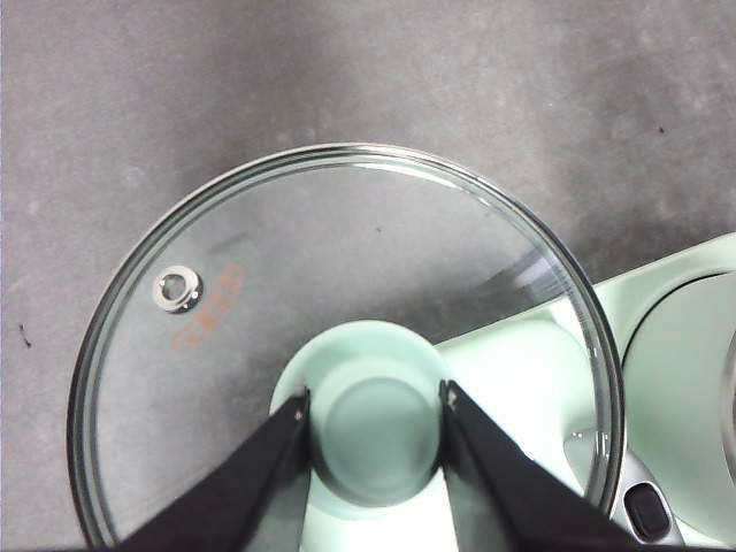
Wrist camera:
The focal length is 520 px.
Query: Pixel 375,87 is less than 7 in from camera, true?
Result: No.
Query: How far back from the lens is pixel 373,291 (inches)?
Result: 12.5 in.
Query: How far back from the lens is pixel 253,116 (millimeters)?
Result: 360 mm.
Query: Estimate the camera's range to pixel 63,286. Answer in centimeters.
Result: 33.4 cm.
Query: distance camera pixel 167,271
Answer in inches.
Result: 5.6 in.
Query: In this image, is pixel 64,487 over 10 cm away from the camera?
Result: Yes.
